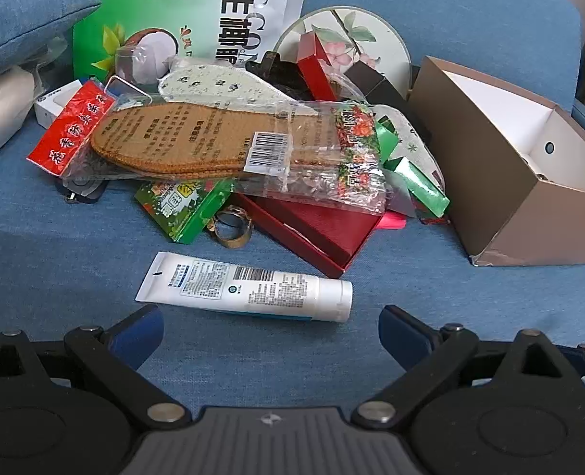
> does the spot at (340, 275) exceed 50 centimetres in distance from the camera
(yes/no)
No
> What's the camera's distance to the open tan cardboard box at (530, 204)? Round it. Tell me briefly.
Looks like 27 centimetres.
> Which is farther away in this picture, the green coconut bag at (189, 21) or the spot at (195, 289)? Tell me briefly.
The green coconut bag at (189, 21) is more distant.
> How far off is the red box lid at (314, 228) from the blue sofa seat at (49, 252)? Round it. Tell me briefly.
20 centimetres or so.
> Quick one: depth of the spot at (121, 98)? Round it. Tell me briefly.
The camera is 30 centimetres from the spot at (121, 98).
> Guess how far the blue sofa seat at (49, 252) is from the lens. Round it. Tell me briefly.
Close to 22 centimetres.
> What distance is the white tube at (246, 288) from the camera at? Round it. Tell me briefly.
That's 23 centimetres.
